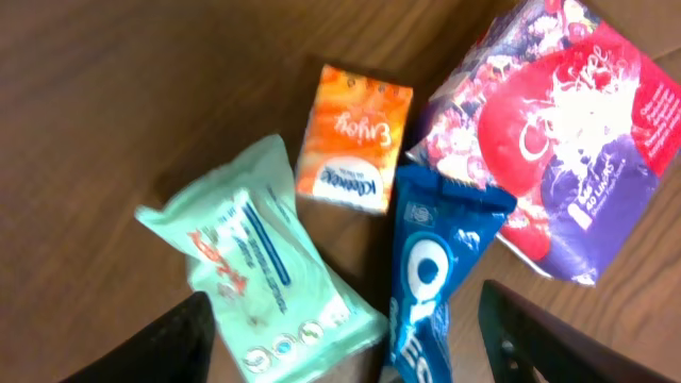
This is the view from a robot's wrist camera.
What's your best estimate of how long the orange box @ (360, 107) is in mm?
Answer:
about 72 millimetres
Measured side to side, is the orange box @ (360, 107) larger than 92 millimetres?
Answer:
no
Estimate the true distance between the blue foil Oreo biscuit packet @ (452, 214) and the orange box @ (360, 107). Report lengths in mm.
Answer:
about 75 millimetres
